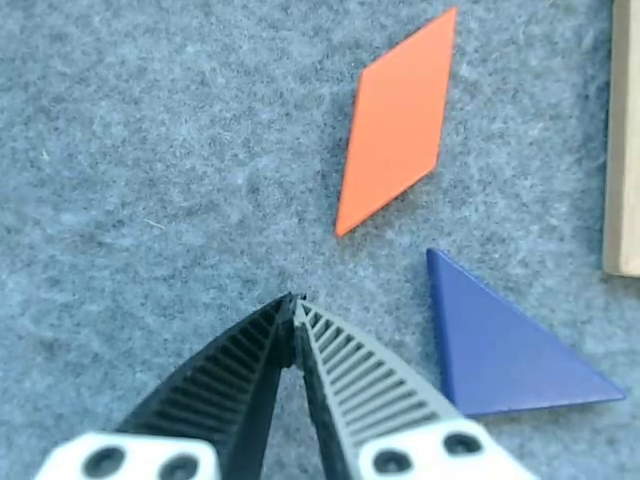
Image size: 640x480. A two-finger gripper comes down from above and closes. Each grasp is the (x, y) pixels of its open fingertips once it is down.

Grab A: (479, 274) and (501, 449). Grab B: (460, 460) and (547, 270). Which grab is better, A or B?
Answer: B

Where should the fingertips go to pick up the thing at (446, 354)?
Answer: [[430, 438], [547, 285]]

